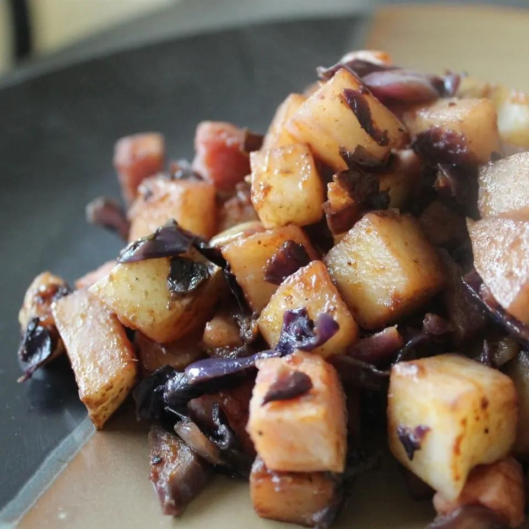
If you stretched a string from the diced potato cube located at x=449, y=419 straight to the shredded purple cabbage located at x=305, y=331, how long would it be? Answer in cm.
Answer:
2.9 centimeters
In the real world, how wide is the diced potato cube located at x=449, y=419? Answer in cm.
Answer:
2.0 centimeters
